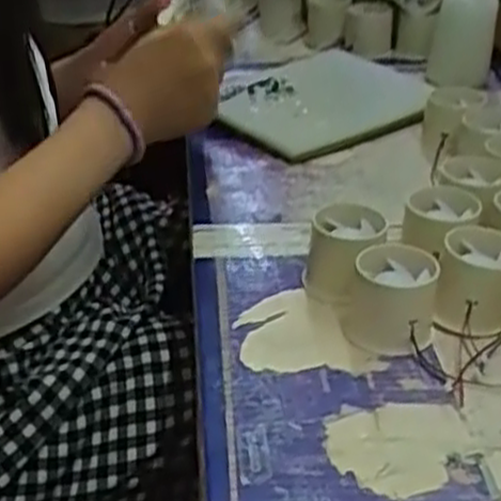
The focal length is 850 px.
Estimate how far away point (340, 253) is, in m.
0.553
